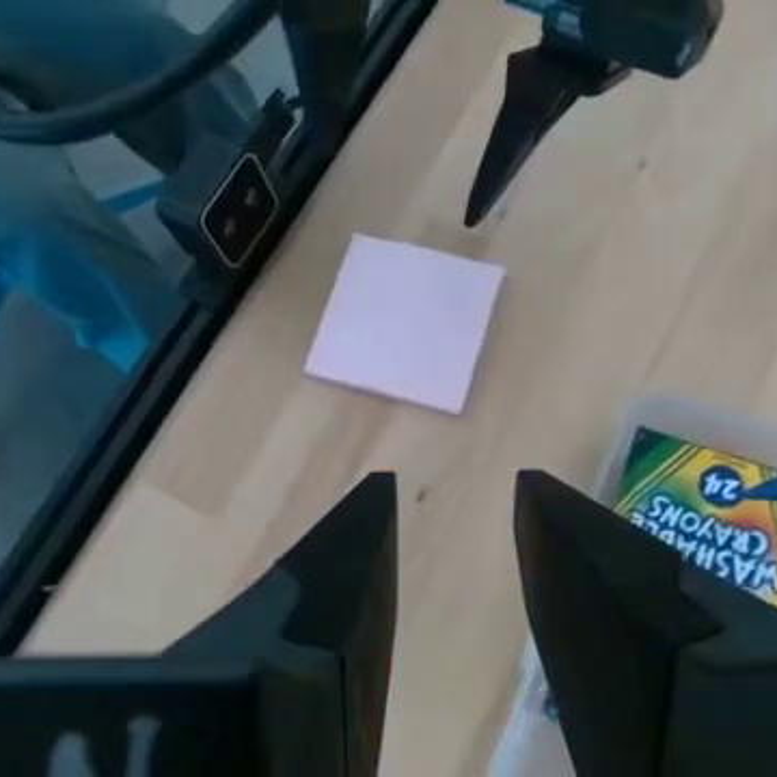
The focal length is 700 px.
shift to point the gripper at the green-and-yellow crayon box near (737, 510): right by 10.8 cm; down by 7.2 cm
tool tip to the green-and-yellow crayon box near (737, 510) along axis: 12.0 cm
